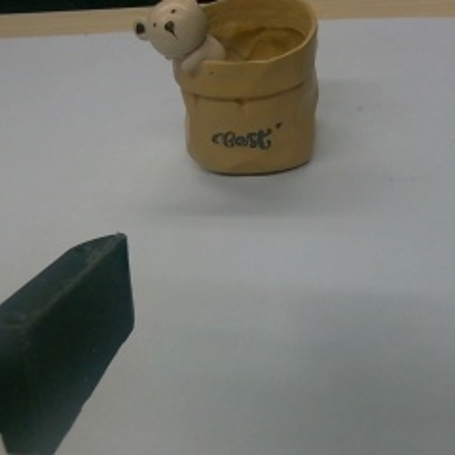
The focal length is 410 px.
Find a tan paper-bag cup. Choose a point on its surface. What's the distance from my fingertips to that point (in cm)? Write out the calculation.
Where the fingertips would meet: pixel (303, 251), depth ≈ 11.2 cm
Tan paper-bag cup: pixel (249, 93), depth ≈ 19.9 cm
Forward = object depth − fingertip depth = 19.9 − 11.2 = 8.7 cm
Right of the fingertips ≈ -1.9 cm
Down from the fingertips ≈ -7.1 cm
Distance = √(forward² + right² + down²) = √(8.7² + (-1.9)² + (-7.1)²) = 11.4 cm
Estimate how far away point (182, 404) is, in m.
0.173
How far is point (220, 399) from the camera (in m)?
0.172
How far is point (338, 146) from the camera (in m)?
0.256
